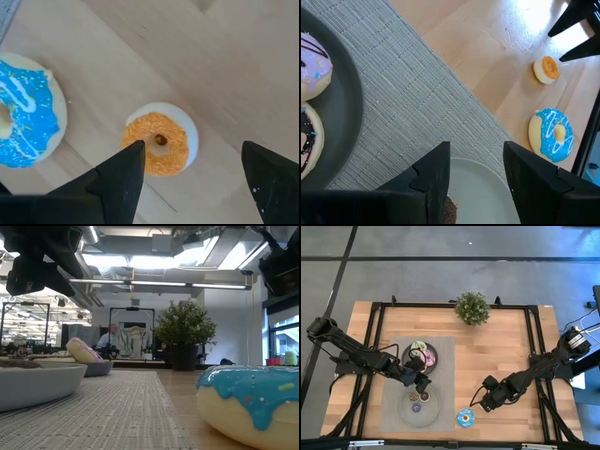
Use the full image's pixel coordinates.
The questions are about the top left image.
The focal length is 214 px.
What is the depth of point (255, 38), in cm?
12.5
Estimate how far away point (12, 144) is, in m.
0.15
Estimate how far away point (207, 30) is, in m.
0.13
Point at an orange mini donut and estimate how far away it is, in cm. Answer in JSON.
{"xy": [161, 147], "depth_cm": 13.8}
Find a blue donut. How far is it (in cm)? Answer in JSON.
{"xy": [10, 109], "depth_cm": 14.2}
